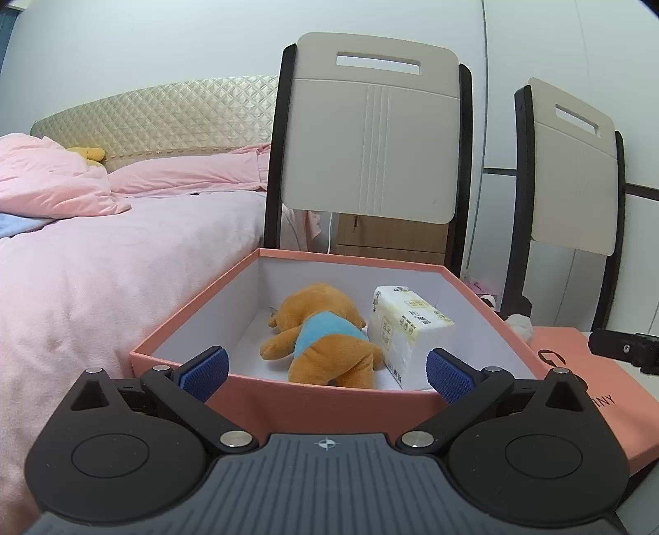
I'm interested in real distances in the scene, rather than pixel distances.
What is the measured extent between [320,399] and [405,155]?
0.417 metres

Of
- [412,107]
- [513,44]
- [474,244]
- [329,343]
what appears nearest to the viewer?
[329,343]

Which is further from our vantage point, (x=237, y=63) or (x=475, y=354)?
(x=237, y=63)

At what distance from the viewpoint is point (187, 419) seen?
2.55 inches

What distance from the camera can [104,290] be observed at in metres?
0.183

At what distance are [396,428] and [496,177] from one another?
1.300m

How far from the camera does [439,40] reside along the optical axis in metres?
1.044

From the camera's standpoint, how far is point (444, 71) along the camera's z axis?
1.372ft

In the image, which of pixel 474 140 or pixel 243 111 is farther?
pixel 474 140

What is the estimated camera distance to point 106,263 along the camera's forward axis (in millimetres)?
214

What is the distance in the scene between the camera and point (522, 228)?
1.495 feet

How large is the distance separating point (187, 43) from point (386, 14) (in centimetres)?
93.9

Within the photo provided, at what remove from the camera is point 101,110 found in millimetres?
1042

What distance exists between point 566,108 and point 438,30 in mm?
1021

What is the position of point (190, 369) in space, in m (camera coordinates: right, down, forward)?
(-0.051, 0.035, 0.104)

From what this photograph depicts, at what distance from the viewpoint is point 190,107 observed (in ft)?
3.489

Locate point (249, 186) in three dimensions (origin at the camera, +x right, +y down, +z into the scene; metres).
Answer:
(-0.216, -0.251, 0.821)

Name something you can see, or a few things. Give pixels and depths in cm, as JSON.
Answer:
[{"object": "blue shirt", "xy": [323, 324], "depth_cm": 33.2}, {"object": "open salmon box", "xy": [321, 401], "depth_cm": 15.7}, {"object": "white tissue pack", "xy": [406, 329], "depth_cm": 32.4}, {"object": "pink bed", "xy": [103, 255], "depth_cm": 22.2}]
